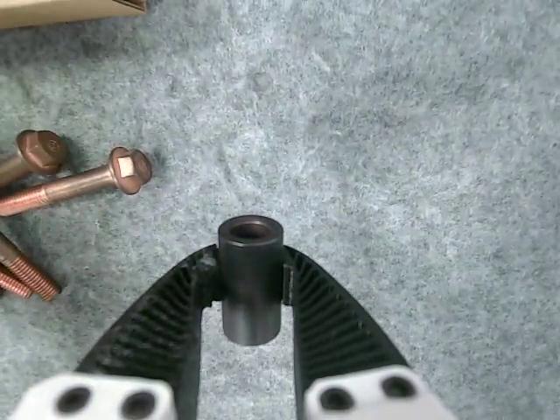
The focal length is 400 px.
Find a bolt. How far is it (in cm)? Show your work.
Location: (41, 153)
Edge pixels: (24, 131), (35, 172)
Size in the image = √((35 − 24)² + (172 − 131)²) = 42 px
Actual size ≈ 1.6 cm
Distance from the camera = focal length × actual size ÷ size in the image = 400 × 1.6 ÷ 42 = 15.2 cm
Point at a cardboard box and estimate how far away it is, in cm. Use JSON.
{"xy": [33, 13], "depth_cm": 13.0}
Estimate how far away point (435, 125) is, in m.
0.16
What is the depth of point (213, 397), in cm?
21.4
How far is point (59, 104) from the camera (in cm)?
16.4
